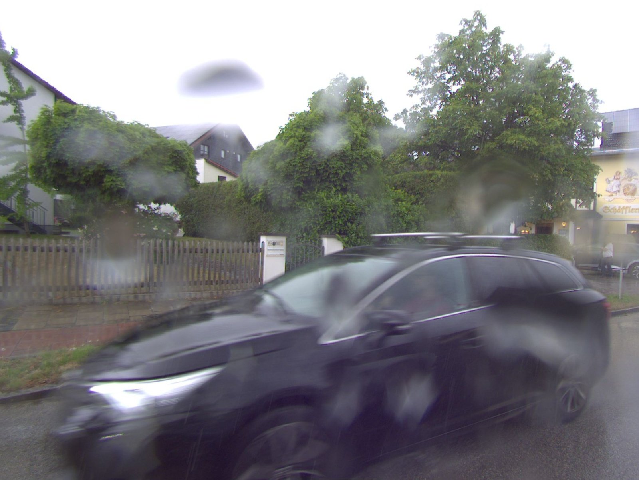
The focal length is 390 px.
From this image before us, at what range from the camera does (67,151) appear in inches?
399

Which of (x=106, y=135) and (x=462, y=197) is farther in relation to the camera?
(x=462, y=197)

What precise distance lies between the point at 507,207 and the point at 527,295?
12.2 metres

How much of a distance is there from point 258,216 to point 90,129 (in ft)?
30.4

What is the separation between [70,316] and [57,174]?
19.5ft

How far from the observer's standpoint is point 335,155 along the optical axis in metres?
9.37

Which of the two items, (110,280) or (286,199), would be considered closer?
(110,280)

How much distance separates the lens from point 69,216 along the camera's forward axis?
30637mm

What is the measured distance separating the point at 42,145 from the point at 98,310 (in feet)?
18.0

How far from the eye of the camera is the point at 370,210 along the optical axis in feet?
33.4

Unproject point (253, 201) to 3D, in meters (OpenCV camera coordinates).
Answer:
(-1.79, -1.04, 11.07)

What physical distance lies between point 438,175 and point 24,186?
50.4ft

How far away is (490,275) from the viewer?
3364mm

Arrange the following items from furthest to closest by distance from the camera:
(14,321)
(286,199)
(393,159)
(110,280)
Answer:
(393,159) > (286,199) > (110,280) > (14,321)

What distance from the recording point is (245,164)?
1025 cm

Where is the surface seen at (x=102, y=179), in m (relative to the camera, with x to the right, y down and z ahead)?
(-5.50, -1.47, 10.47)

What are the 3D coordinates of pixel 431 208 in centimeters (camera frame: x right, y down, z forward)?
(345, -92, 1183)

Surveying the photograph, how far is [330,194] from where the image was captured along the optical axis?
31.8ft

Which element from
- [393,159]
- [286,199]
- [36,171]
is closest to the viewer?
[286,199]

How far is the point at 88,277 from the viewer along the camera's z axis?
842 centimetres

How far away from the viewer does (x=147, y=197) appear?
36.3ft

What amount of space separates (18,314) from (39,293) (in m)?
0.43
